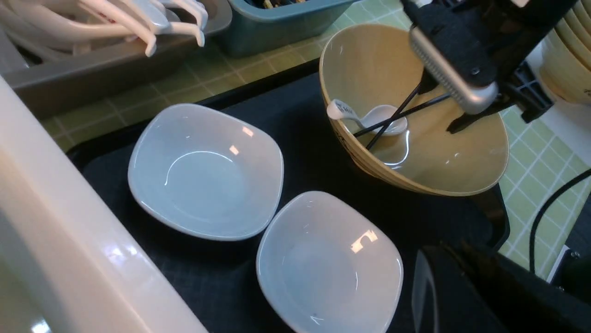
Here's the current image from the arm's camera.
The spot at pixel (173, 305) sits 0.178 m from the camera.
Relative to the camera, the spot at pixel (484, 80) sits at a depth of 0.291 m.
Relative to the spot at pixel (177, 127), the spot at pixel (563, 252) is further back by 0.150 m.
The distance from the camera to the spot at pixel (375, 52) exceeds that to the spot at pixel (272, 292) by 0.160 m.
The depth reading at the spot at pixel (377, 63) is 0.496 m.
